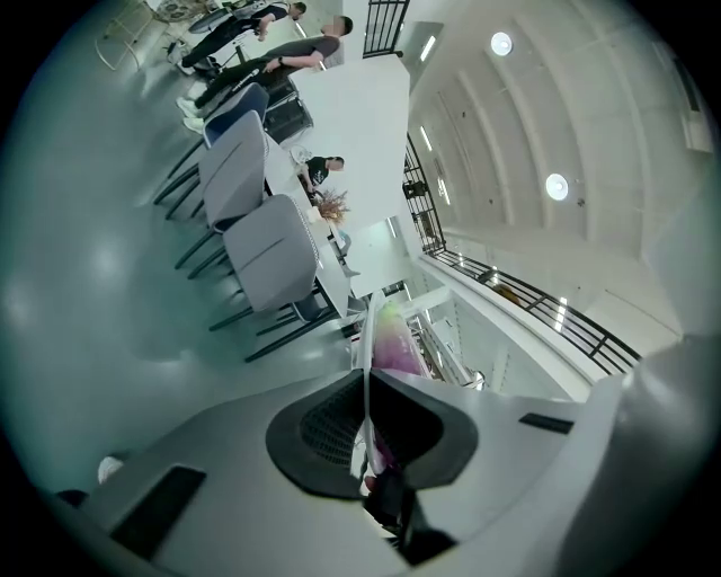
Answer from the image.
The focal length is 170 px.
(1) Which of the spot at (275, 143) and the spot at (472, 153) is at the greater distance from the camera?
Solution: The spot at (472, 153)
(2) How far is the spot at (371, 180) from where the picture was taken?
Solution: 351 centimetres
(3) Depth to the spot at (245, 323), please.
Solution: 111 centimetres
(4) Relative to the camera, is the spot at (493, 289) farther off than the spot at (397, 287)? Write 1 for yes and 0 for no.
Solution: 0
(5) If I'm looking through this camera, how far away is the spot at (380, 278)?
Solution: 713 centimetres
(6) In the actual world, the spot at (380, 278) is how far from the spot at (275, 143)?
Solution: 642 centimetres
